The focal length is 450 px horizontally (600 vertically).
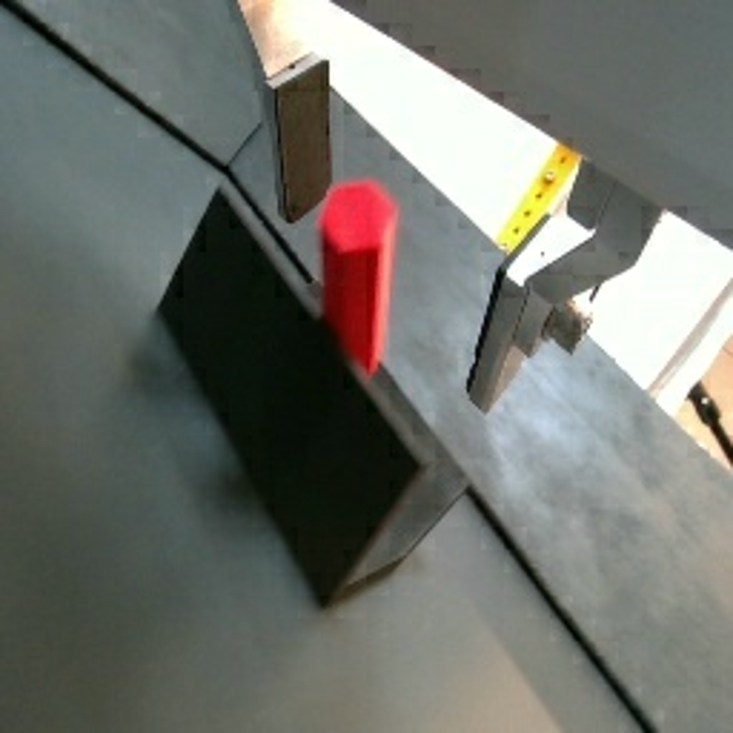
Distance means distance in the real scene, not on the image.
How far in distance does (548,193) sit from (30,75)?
49.5cm

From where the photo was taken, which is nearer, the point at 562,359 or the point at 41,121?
the point at 41,121

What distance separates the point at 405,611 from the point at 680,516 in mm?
301

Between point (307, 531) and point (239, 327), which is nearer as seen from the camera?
point (307, 531)

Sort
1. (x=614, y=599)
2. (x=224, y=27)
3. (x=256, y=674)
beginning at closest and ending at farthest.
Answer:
1. (x=256, y=674)
2. (x=614, y=599)
3. (x=224, y=27)

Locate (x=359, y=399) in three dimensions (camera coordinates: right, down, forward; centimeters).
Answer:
(0.0, 0.7, 14.0)

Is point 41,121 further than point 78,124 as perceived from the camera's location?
No

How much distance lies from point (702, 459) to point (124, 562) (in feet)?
1.495

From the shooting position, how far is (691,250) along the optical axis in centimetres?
47.2

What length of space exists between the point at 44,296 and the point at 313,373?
0.291 feet

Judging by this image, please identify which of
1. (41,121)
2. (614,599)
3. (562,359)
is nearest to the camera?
(41,121)

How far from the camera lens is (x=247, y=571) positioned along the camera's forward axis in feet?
0.420

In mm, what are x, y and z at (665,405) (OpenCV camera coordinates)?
(315, 27, 454)

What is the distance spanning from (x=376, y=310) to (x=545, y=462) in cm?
27.6

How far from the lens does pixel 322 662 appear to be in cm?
12.5

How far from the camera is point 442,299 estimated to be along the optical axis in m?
0.445

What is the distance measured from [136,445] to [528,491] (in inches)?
11.99

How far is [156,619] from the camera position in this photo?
9.8 centimetres

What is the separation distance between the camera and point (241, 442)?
0.162 meters

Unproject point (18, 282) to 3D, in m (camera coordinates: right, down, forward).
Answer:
(-0.106, -0.021, 0.139)

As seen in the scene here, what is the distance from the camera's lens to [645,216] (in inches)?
3.29

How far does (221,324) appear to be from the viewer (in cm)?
17.1

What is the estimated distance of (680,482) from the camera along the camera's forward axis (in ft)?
1.220
